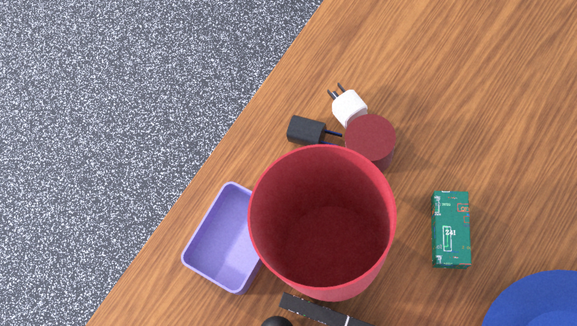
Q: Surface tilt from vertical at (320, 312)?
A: 90 deg
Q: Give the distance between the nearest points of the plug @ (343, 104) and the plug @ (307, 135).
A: 0.9 cm
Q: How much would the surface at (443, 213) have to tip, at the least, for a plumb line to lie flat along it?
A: 90 deg
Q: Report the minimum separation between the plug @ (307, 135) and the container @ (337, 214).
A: 5.5 cm
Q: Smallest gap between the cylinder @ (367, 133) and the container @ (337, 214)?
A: 3.5 cm
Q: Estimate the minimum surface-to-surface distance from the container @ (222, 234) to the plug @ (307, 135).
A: 6.5 cm
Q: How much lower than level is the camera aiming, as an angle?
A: 70 deg
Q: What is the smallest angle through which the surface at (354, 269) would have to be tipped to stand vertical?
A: 90 deg
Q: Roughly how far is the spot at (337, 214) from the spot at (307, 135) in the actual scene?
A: 8.3 cm
